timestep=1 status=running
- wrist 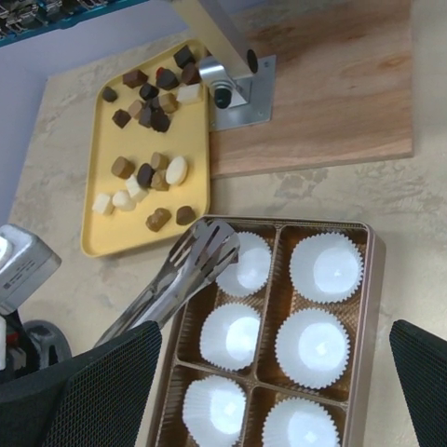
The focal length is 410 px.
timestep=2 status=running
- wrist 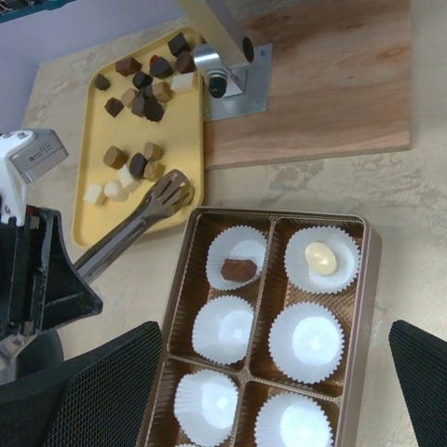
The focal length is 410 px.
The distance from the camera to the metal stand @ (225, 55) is 18 inches.
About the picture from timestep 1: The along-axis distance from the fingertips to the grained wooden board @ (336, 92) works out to 15 inches.
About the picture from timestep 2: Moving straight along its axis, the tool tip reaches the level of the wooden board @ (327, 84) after 15 inches.
